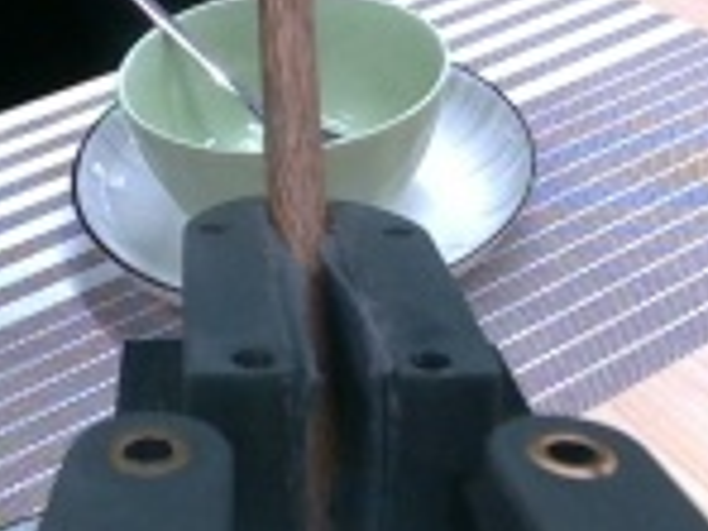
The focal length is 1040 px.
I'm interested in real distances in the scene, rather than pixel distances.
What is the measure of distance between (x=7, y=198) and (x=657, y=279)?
269mm

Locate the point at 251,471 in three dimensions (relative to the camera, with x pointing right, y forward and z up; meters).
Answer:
(-0.008, 0.079, -0.016)

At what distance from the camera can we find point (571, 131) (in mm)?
471

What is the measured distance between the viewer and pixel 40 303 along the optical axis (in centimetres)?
39.4

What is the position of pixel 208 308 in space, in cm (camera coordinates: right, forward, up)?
(-1.3, 8.7, -0.4)

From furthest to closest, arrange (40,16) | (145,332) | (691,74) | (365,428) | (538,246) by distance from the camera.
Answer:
1. (40,16)
2. (691,74)
3. (538,246)
4. (145,332)
5. (365,428)

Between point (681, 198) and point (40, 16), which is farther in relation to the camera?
point (40, 16)

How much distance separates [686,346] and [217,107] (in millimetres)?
196

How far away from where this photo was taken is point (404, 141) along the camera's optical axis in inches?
14.19

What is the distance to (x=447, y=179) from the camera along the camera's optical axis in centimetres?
42.9

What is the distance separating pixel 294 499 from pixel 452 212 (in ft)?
1.111

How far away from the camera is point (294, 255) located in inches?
4.20

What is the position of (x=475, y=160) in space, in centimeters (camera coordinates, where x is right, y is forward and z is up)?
(4.7, 42.9, 4.3)

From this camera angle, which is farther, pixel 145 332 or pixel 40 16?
pixel 40 16

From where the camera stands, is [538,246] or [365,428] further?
[538,246]

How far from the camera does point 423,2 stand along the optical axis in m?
0.569

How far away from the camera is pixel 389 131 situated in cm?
34.9

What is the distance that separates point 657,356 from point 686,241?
64 mm

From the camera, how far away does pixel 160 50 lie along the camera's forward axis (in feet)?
1.327

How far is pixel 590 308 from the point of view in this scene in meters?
0.385

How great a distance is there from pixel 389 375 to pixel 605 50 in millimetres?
472

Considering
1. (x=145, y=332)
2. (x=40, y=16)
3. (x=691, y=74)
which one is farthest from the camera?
(x=40, y=16)

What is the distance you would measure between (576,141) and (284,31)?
351 millimetres
